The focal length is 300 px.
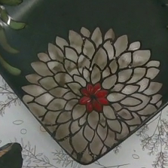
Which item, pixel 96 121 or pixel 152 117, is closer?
pixel 152 117

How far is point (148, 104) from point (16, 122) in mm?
139

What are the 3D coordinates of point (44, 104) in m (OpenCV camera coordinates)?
(-0.038, 0.020, 0.292)

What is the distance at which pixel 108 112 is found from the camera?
0.29m

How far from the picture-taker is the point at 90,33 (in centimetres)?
30.4

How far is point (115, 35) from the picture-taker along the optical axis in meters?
0.30

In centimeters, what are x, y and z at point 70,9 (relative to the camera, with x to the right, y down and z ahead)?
(-1.3, -7.5, 31.1)

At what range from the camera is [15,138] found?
0.31 meters

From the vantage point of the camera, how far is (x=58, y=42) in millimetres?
308

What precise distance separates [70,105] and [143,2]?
12.4cm

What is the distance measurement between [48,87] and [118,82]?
7.0cm

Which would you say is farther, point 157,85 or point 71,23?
point 71,23

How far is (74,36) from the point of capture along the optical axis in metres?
0.31

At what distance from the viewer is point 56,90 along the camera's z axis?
29.9cm

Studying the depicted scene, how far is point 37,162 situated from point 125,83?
0.399 feet

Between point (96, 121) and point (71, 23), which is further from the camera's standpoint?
point (71, 23)

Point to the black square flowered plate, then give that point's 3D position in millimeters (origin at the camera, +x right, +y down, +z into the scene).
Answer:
(101, 45), at (18, -38, 300)

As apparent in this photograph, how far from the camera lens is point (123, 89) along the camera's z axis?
11.36 inches
